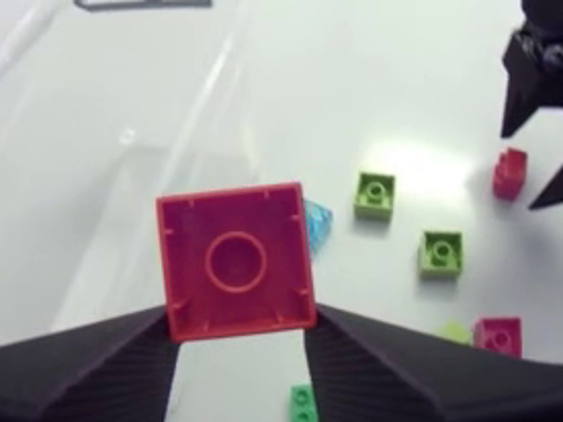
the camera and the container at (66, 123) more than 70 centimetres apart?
no
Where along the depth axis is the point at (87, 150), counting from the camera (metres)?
0.381 metres
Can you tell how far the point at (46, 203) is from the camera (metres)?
0.343 metres
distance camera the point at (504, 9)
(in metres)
0.477 metres
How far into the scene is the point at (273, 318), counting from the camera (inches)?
3.9 inches
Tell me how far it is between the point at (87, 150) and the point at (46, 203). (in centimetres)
6.5 centimetres
